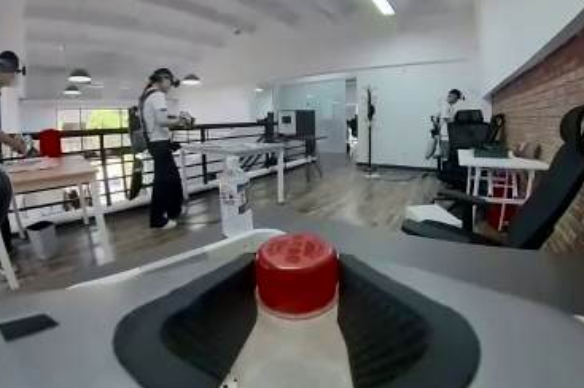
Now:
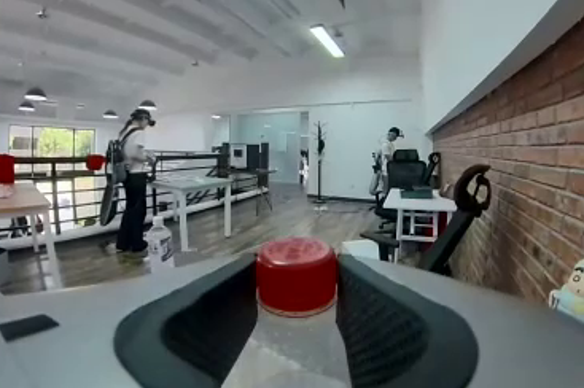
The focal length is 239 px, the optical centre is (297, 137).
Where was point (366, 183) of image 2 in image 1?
[421, 150]
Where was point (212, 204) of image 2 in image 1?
[262, 172]
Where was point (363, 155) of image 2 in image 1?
[417, 120]
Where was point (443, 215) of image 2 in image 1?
[523, 174]
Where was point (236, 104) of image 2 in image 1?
[279, 73]
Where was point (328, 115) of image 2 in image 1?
[377, 79]
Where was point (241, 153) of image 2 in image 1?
[289, 119]
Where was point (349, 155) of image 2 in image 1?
[401, 121]
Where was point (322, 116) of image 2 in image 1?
[371, 80]
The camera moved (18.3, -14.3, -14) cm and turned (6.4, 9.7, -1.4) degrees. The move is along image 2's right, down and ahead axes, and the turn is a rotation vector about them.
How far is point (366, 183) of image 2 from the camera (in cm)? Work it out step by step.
Match in image 1: (421, 150)
Lens distortion: too large to triangulate
Depth by eye ≈ 483.4 cm
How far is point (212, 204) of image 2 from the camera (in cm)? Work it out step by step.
Match in image 1: (262, 172)
Lens distortion: small
Corrected for the turn = (262, 172) rotated by (-6.4, -9.7, 1.4) degrees = (217, 201)
Disparity in x = 217 − 212 = 5 px, too small to triangulate
Depth by eye ≈ 444.9 cm
